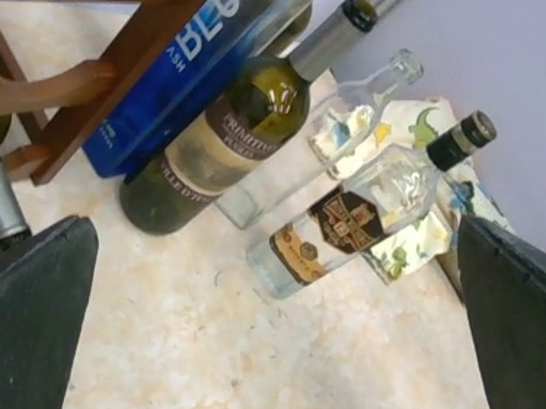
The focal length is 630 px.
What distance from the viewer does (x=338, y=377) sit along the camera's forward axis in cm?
67.0

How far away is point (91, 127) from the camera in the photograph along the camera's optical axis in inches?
19.36

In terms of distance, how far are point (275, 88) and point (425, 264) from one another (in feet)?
1.661

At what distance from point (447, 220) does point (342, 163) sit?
172 mm

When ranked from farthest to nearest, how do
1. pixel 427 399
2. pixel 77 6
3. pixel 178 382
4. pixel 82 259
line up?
pixel 427 399
pixel 77 6
pixel 178 382
pixel 82 259

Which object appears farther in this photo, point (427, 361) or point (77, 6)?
point (427, 361)

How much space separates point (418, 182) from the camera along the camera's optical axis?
1.801 ft

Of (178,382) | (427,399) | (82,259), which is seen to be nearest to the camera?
(82,259)

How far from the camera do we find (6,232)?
1.499 ft

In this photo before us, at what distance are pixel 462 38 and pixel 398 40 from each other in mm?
111

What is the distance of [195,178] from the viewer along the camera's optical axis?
1.736 ft

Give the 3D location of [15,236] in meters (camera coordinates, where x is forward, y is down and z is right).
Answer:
(0.460, 0.023, -0.188)

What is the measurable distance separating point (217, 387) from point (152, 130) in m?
0.232

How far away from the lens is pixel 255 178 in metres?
0.642

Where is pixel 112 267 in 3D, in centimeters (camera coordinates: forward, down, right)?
(55.2, 5.3, -13.9)

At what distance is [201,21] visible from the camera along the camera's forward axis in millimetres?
475

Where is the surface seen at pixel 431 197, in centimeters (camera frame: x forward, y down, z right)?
(56.0, -0.7, 14.1)

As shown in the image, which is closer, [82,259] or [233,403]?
[82,259]

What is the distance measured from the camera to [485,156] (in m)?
0.946

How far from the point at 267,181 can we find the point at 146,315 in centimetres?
18.5

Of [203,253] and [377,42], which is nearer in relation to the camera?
[203,253]

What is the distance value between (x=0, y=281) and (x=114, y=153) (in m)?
0.484

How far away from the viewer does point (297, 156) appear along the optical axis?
26.43 inches
